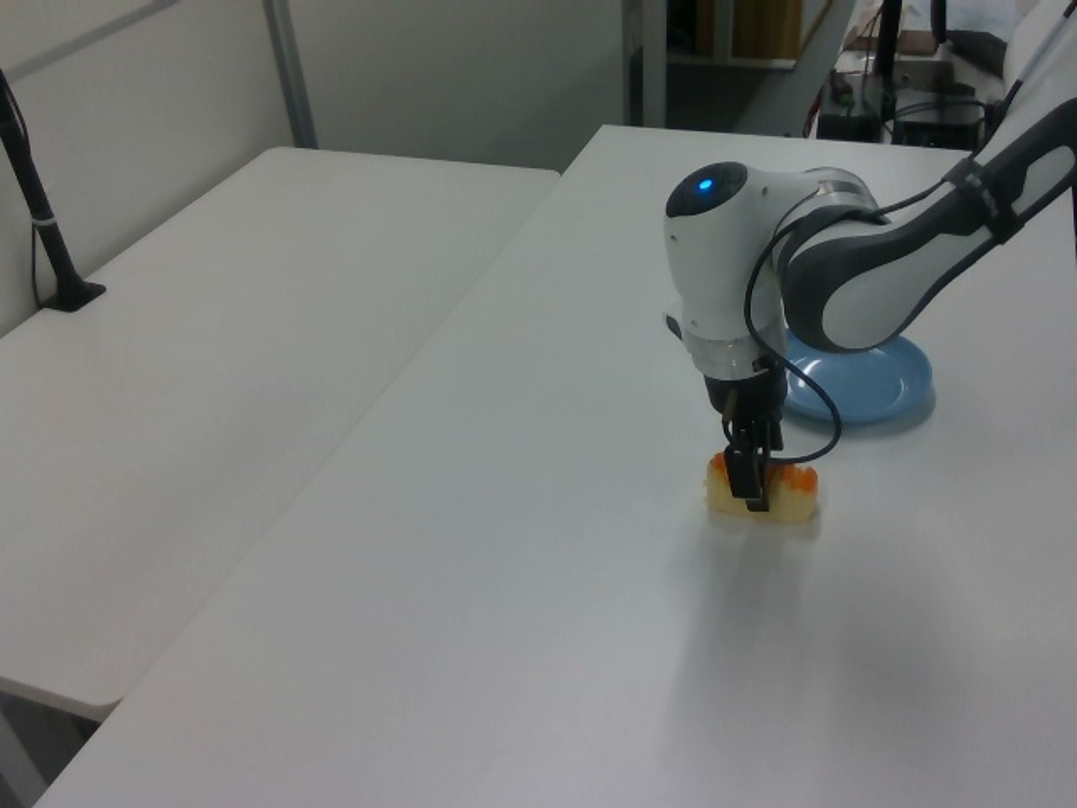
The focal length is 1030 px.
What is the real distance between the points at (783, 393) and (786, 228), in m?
0.180
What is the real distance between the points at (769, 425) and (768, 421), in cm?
0.4
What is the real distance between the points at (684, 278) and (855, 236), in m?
0.147
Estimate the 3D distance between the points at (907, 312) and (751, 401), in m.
0.194
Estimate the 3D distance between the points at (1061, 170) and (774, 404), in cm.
31.2
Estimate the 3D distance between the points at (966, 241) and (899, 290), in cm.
5.8
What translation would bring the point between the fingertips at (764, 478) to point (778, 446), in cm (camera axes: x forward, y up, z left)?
2.0, 3.2, -1.9
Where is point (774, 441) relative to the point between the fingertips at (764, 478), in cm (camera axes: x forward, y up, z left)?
1.7, 3.7, -1.4
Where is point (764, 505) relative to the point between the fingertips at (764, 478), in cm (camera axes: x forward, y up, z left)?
-4.0, -2.3, 0.9
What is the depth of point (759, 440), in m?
0.972
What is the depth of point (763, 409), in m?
0.940
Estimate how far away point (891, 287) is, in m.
0.752
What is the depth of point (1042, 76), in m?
0.727
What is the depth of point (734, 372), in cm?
90.3
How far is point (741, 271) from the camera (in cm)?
83.6
